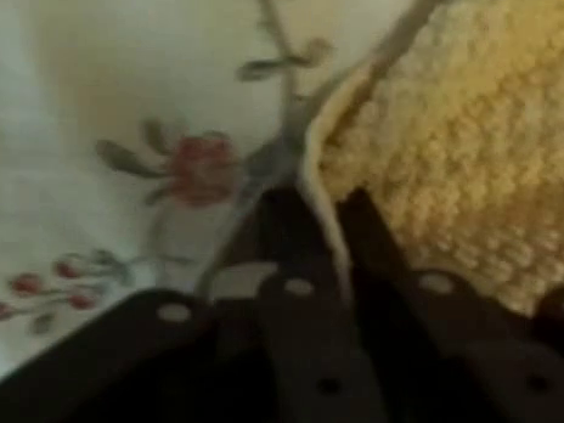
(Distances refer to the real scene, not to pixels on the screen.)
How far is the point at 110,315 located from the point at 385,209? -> Roughly 0.061 metres
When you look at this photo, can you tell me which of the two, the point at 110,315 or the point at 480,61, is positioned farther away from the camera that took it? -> The point at 480,61
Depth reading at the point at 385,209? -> Roughly 0.161 metres
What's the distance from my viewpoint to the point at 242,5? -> Roughly 0.152 metres
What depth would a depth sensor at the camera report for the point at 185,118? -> Roughly 0.160 metres
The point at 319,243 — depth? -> Roughly 0.146 metres
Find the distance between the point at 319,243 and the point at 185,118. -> Roughly 0.035 metres
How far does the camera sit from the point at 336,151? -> Roughly 0.157 metres
